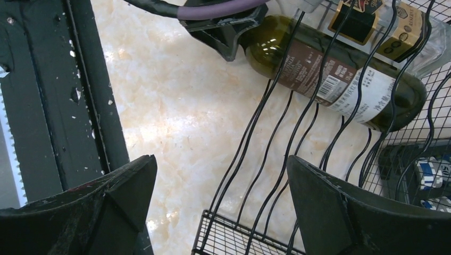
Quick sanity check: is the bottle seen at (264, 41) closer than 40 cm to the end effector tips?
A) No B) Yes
B) Yes

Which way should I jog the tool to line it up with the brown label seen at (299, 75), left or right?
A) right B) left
A) right

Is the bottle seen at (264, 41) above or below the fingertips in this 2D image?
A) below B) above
B) above

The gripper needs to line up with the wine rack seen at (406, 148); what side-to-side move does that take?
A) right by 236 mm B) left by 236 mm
A) right by 236 mm

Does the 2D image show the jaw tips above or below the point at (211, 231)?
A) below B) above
B) above

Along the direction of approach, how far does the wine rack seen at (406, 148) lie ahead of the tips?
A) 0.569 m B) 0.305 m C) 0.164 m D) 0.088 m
D) 0.088 m

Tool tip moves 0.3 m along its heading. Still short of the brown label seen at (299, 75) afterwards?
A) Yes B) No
B) No

